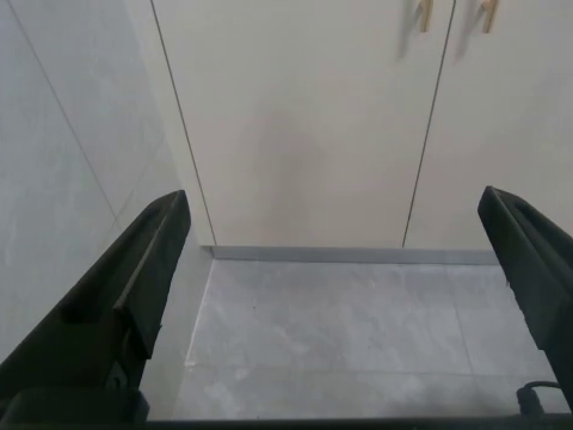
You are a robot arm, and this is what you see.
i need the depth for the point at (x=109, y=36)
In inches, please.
20.0in
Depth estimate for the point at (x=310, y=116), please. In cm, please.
60.6cm
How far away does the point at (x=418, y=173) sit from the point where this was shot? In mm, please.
665mm
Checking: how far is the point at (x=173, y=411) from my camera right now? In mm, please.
711mm
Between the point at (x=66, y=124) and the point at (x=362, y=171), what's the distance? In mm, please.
439mm
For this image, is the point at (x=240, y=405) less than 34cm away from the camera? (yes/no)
no
